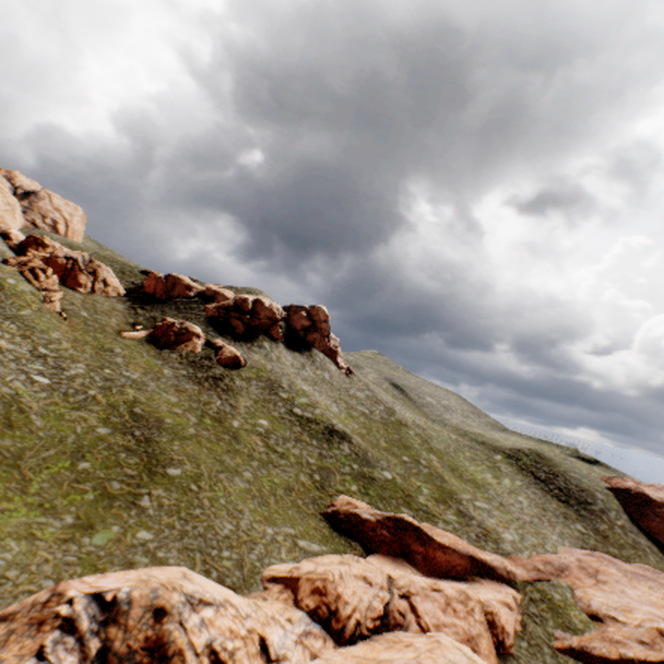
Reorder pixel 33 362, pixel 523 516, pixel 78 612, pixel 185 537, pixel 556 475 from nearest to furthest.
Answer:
pixel 78 612, pixel 185 537, pixel 33 362, pixel 523 516, pixel 556 475

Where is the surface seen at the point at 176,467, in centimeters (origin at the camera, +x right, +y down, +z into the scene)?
(-1214, 1081, 3946)

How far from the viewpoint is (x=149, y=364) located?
5522 cm

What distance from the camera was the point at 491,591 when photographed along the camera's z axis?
38.5m

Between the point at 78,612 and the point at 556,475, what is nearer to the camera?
the point at 78,612

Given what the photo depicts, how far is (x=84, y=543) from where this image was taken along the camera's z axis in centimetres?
3013

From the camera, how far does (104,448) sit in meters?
38.9

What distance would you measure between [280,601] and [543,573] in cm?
2790

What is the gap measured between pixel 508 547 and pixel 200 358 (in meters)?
39.9

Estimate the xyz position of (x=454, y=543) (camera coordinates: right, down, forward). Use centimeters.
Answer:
(1117, 1902, 4297)

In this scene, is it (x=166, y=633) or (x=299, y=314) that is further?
(x=299, y=314)

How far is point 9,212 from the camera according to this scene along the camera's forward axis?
3243 inches

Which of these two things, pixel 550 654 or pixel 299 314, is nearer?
pixel 550 654

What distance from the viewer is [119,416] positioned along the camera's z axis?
4351cm

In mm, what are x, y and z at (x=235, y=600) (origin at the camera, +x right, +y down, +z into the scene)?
(-4702, 13373, 24710)

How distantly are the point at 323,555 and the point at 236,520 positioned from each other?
736cm

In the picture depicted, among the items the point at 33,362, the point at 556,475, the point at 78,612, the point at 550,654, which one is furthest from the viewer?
the point at 556,475

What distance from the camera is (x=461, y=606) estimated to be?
3443 cm

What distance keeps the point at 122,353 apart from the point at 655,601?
195 ft

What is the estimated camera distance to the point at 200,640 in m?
20.9

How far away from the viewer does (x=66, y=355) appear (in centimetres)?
4925

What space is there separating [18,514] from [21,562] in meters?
3.72

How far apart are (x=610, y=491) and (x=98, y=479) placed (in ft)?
226
